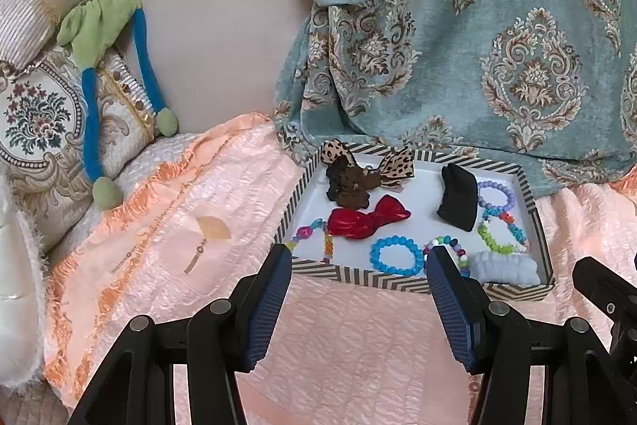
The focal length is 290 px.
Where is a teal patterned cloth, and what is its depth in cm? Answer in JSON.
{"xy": [485, 15], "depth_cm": 40.8}
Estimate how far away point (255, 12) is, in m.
0.49
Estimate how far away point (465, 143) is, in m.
0.47
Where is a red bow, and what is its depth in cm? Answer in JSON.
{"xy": [352, 224], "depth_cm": 35.3}
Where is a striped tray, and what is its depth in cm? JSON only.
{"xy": [307, 203], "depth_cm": 40.7}
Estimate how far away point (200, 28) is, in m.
0.52
